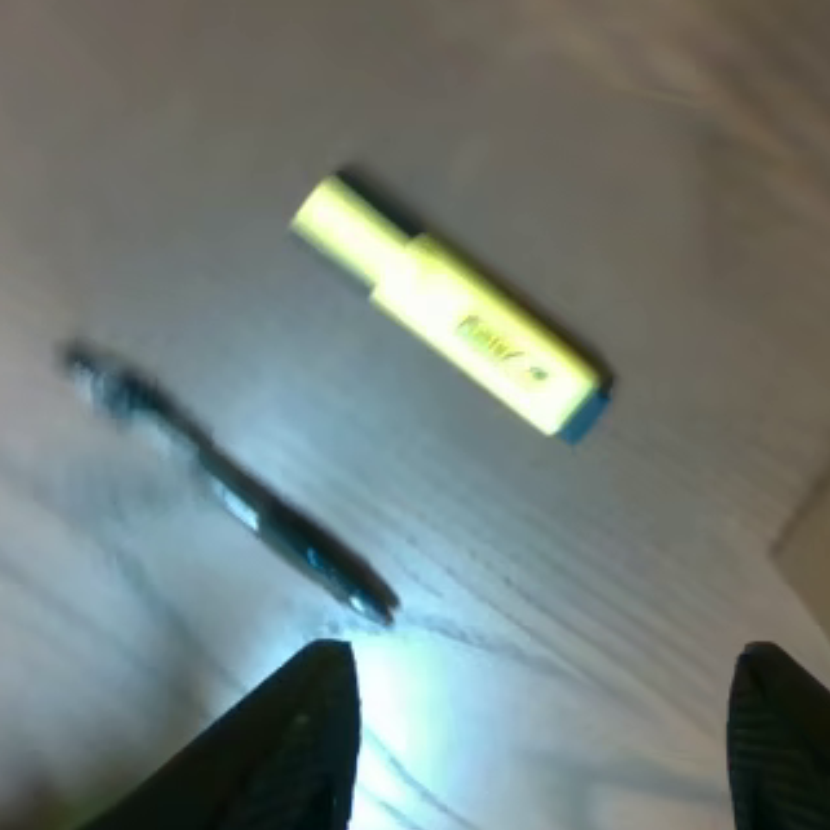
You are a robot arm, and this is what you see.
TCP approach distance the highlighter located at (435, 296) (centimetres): 18.1
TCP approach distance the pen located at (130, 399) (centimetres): 18.2
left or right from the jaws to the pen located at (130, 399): left
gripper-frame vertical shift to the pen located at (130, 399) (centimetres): 5.6 down
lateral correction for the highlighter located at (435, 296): left
